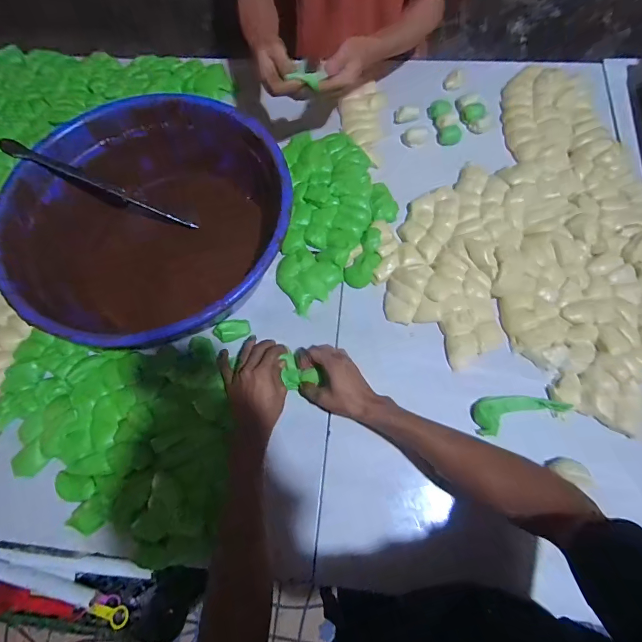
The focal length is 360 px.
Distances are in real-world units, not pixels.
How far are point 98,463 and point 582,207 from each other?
872 millimetres

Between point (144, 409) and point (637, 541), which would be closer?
point (637, 541)

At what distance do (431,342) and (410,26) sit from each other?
57.5 cm

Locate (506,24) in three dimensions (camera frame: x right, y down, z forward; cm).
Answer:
(51.0, -81.4, 100.2)

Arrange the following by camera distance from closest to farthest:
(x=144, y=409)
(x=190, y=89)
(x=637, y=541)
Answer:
(x=637, y=541) < (x=144, y=409) < (x=190, y=89)

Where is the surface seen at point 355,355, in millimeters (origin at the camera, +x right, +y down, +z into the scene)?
(55, 55, 591)

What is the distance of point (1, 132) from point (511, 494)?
112.8 centimetres

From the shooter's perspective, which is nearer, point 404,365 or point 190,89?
point 404,365

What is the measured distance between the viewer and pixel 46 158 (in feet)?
1.886

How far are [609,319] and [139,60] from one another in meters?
1.068

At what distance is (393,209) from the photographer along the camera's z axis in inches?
26.28

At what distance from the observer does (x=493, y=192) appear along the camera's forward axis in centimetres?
64.5

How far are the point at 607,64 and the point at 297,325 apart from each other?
854 mm

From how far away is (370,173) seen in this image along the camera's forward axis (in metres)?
0.698

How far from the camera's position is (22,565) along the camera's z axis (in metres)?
0.610

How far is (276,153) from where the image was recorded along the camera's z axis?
543 mm

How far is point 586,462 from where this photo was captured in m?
0.537

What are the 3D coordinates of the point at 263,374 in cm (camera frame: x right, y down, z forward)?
(-8.0, 7.5, 50.8)

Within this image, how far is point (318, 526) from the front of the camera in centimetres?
50.9

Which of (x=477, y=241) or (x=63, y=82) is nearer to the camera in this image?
(x=477, y=241)

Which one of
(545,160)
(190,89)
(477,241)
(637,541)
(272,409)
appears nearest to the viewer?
(637,541)

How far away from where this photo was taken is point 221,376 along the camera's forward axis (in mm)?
548

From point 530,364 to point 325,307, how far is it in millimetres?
335
